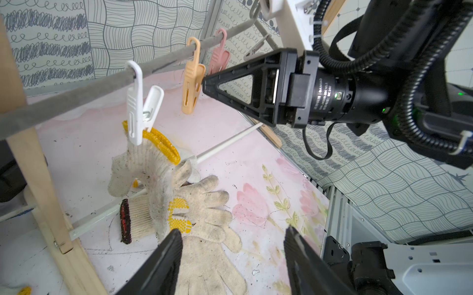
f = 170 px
1. In a sideways sweep starting at the far right edge of the camera view, does the gripper line up with the orange peg @ x=191, y=81 after or before its current spot?
after
2. Gust hitting the white peg @ x=135, y=102 on its centre-facing side: would it move left or right in the photo?
left
